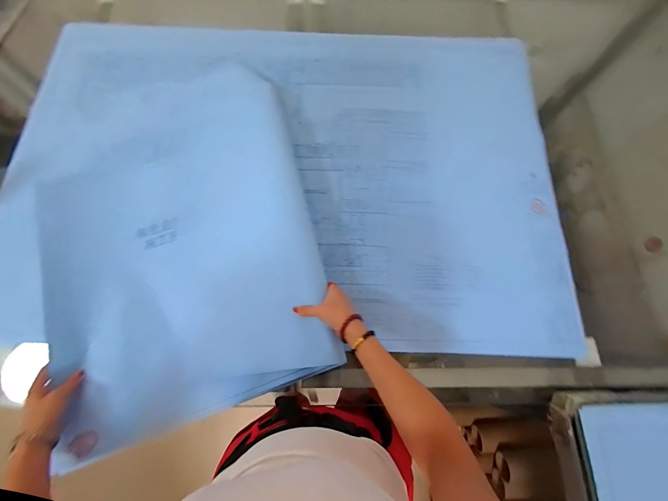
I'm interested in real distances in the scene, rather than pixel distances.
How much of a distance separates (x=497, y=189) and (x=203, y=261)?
70.9cm

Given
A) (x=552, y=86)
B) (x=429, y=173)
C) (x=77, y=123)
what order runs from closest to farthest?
(x=429, y=173) → (x=77, y=123) → (x=552, y=86)

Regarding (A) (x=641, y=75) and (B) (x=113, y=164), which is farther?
(A) (x=641, y=75)

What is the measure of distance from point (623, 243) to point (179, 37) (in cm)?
198.0

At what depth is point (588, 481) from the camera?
1.739 ft

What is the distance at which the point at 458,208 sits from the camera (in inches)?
28.58

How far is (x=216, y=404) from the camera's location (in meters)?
0.589

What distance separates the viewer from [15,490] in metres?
0.443

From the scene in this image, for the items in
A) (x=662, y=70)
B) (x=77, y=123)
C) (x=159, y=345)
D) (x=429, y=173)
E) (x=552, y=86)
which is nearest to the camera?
(x=159, y=345)

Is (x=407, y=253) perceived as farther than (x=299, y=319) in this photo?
Yes

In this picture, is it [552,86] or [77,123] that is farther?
[552,86]

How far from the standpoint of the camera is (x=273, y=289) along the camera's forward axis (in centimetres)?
67.2

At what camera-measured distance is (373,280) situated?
2.271 ft

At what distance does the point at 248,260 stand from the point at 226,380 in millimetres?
254

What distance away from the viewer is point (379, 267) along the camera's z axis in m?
0.703

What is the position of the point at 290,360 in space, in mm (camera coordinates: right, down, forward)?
(-88, 222, 610)

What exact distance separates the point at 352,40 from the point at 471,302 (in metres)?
0.873

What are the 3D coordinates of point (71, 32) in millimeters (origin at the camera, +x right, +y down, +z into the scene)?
(-790, -657, 905)

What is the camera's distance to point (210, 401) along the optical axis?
59.3 centimetres

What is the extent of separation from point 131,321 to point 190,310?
119mm

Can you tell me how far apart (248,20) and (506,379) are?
154.3cm

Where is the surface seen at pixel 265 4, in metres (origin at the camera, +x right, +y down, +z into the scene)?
(-0.281, -1.004, 1.231)

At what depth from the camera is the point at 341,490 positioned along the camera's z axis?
300 mm
